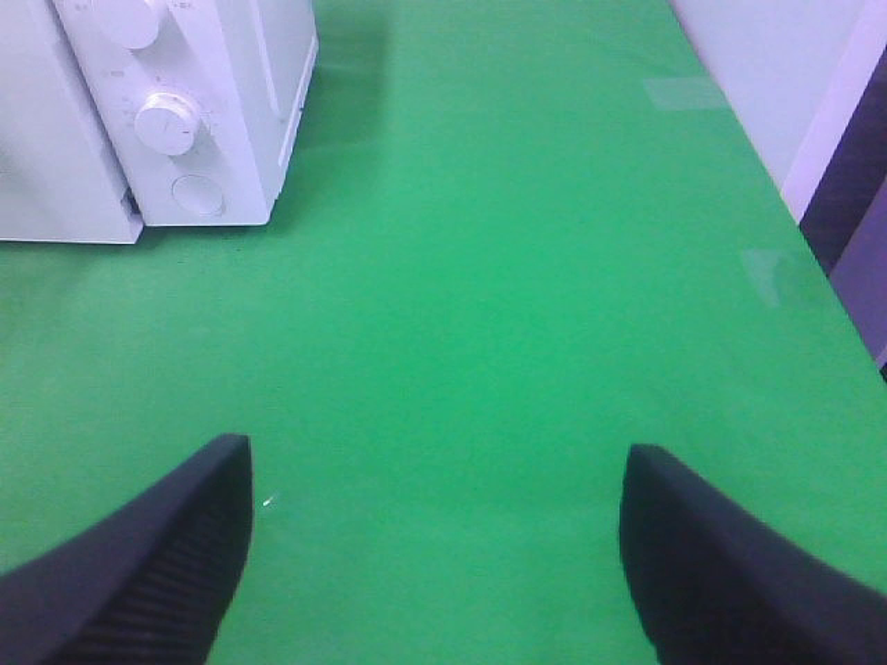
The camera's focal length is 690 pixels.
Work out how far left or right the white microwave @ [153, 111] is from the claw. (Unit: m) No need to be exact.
0.17 m left
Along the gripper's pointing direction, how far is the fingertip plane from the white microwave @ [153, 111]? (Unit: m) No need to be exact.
0.35 m
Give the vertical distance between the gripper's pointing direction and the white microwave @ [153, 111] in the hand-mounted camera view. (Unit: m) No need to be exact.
0.03 m up
